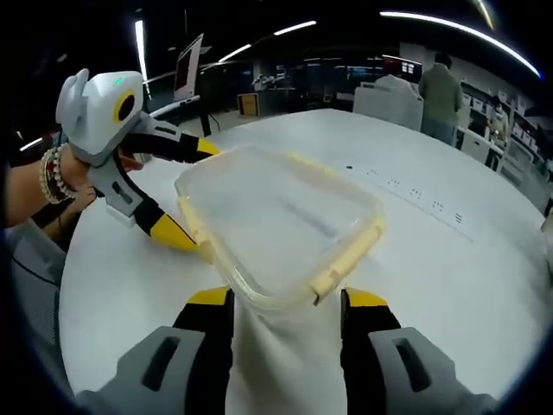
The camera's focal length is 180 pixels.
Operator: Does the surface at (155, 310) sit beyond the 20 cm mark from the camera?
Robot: No
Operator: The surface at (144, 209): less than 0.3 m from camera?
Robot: Yes
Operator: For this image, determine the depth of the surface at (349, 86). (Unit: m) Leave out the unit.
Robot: 3.740
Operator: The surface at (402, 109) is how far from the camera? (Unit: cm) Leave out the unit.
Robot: 82.0
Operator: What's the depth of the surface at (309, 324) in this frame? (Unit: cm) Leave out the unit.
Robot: 11.8
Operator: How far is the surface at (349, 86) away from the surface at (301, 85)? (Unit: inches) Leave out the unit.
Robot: 52.6
